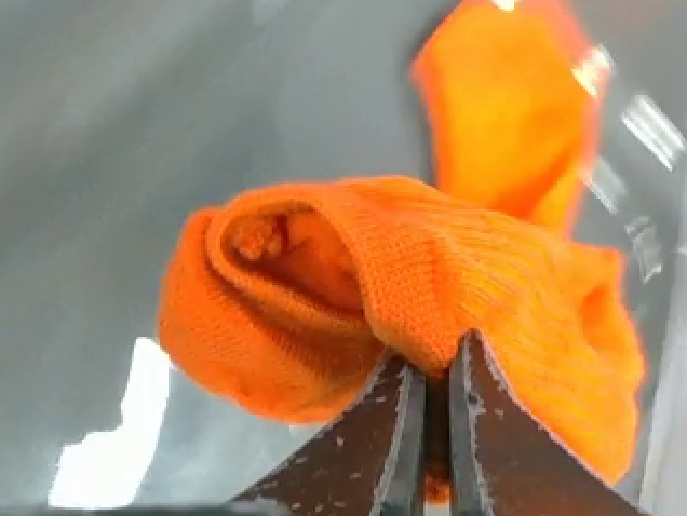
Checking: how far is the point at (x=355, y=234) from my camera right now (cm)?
12.8 centimeters

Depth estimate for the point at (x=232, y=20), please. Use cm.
28.5 centimeters

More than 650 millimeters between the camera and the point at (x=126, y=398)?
no

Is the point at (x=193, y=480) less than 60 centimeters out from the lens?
yes

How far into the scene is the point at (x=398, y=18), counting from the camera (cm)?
31.0 centimeters

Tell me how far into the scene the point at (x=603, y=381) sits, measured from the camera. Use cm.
15.5 centimeters

